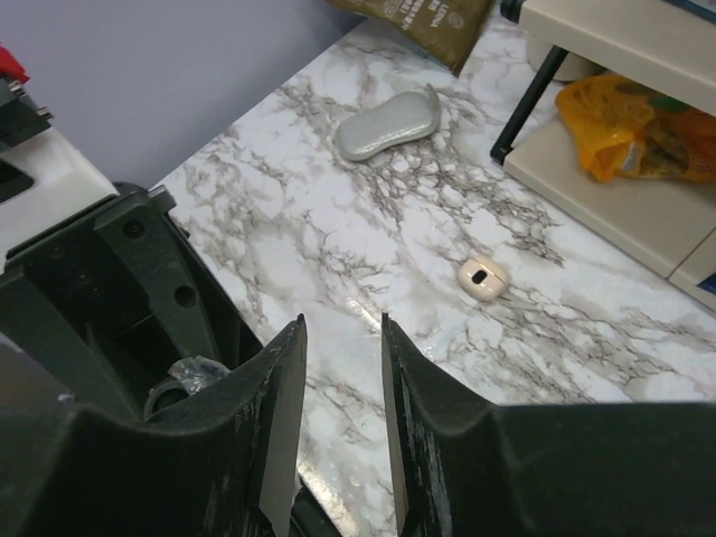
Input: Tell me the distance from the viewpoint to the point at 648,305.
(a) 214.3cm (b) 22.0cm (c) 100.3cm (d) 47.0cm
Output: (d) 47.0cm
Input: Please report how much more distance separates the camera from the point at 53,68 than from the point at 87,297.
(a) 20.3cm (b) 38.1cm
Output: (b) 38.1cm
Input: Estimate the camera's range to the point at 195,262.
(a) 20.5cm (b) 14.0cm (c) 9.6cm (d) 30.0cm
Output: (a) 20.5cm
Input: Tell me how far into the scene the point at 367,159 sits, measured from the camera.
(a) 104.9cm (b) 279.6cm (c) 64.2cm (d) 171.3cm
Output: (c) 64.2cm
